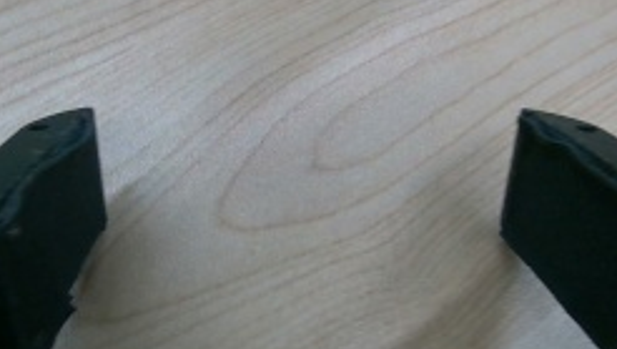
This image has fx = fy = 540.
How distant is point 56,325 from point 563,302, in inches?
Just about 2.9 in.

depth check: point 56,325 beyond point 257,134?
Nope.

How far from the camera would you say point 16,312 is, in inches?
Depth: 2.5 in.

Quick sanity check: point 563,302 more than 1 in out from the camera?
Yep.

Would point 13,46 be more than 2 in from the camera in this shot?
Yep.

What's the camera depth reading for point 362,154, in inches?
4.4 in from the camera.

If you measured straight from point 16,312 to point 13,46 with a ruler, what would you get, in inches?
I'd say 2.8 in.

